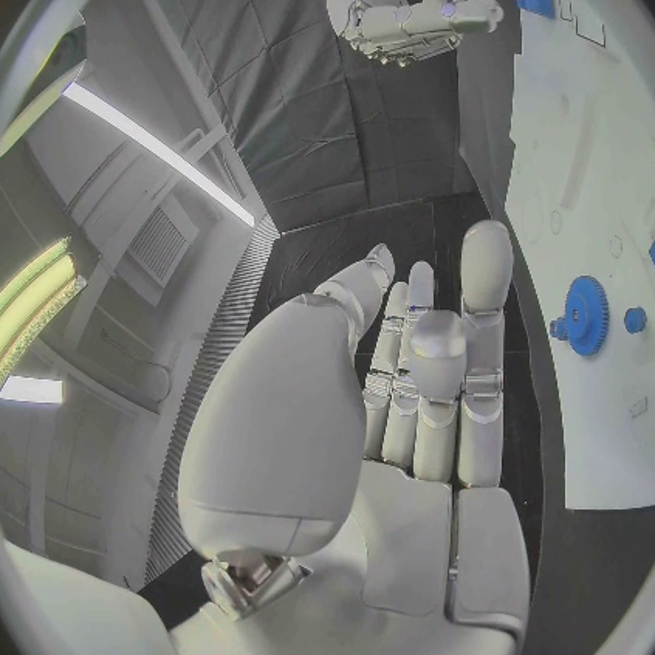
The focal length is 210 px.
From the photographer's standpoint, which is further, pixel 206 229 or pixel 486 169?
pixel 206 229

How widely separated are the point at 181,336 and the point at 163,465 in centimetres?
79.9

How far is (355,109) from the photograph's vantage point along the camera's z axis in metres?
0.900

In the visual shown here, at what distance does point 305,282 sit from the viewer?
124.0 centimetres

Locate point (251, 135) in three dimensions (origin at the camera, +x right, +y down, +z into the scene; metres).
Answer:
(-0.486, -0.961, 1.077)

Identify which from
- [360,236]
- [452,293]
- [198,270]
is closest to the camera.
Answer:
[452,293]

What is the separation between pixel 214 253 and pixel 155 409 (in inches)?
50.20

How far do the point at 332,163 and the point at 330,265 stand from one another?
1.701ft

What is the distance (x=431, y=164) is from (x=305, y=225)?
36.53 inches

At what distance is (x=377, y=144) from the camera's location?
101.5 centimetres

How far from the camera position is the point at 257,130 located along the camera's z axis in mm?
1057

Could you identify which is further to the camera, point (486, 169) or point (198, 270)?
point (198, 270)

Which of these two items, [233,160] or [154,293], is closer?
[154,293]

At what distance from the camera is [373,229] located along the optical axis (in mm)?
1205

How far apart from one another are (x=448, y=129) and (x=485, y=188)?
2.786ft

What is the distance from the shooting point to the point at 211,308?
167.5 cm

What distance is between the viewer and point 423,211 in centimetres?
111.5

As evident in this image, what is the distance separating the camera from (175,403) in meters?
1.271

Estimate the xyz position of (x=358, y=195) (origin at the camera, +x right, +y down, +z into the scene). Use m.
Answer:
(0.194, -0.690, 1.269)

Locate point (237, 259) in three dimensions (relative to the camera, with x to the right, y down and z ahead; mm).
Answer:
(-895, -544, 1962)

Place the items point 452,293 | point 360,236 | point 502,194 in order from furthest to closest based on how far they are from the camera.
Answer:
point 360,236 → point 452,293 → point 502,194

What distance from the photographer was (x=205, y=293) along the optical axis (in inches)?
67.22

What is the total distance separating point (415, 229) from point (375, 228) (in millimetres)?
247
